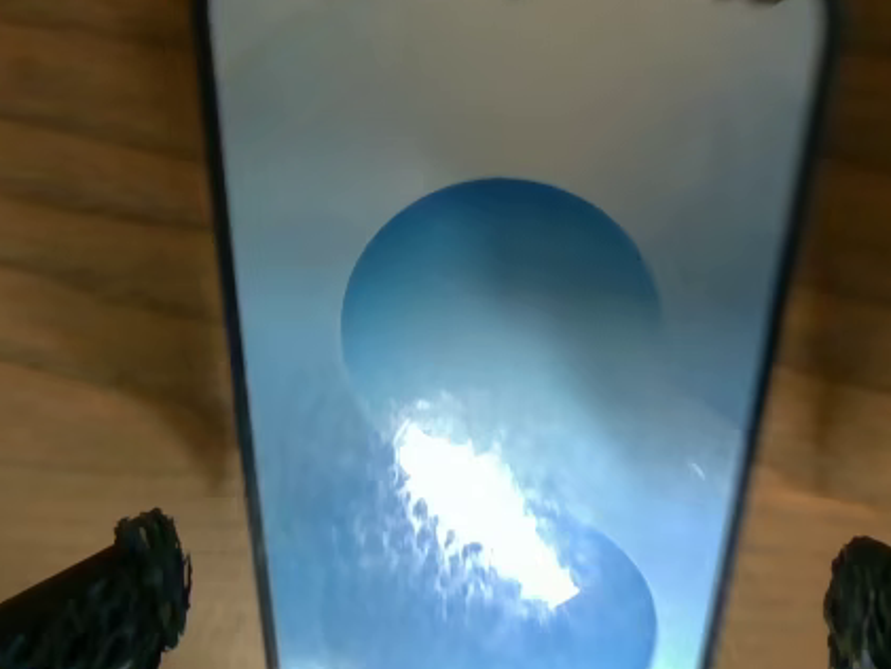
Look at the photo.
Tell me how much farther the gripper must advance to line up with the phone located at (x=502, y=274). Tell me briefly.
Approximately 1.5 centimeters.
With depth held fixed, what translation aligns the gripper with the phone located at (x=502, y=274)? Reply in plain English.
0.0 centimeters to the right and 4.0 centimeters up in the gripper frame.
